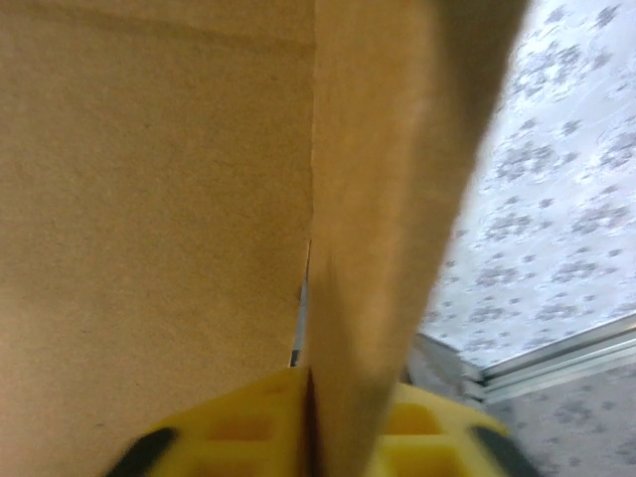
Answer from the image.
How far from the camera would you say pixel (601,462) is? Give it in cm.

I'd estimate 48.2 centimeters.

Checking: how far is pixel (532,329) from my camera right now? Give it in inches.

It's 21.9 inches away.

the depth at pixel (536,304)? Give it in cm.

I'd estimate 51.5 centimeters.

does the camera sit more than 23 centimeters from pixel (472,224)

yep

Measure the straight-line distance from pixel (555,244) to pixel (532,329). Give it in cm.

Straight line: 17.9 centimeters.

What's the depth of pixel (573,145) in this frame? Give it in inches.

About 13.6 inches.

